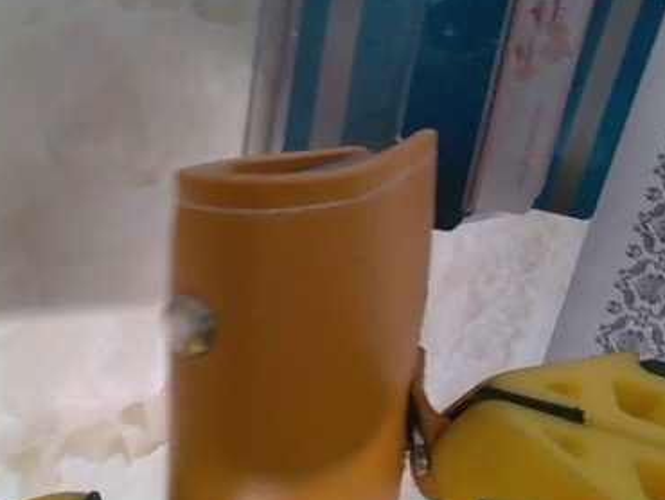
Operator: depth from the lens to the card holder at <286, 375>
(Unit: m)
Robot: 0.113 m.
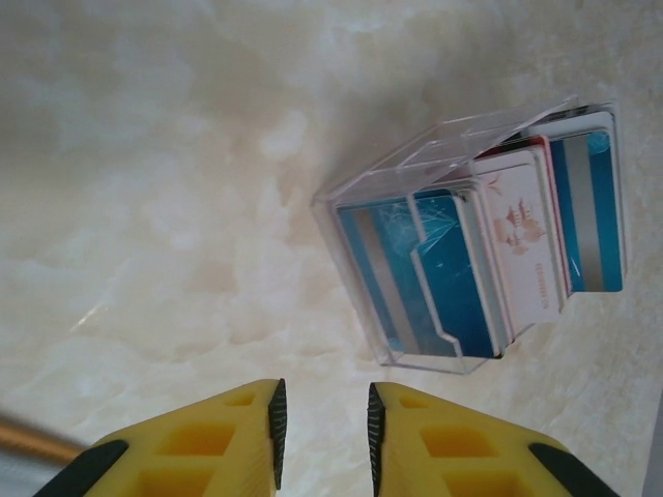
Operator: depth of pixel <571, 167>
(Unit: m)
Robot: 0.185 m.
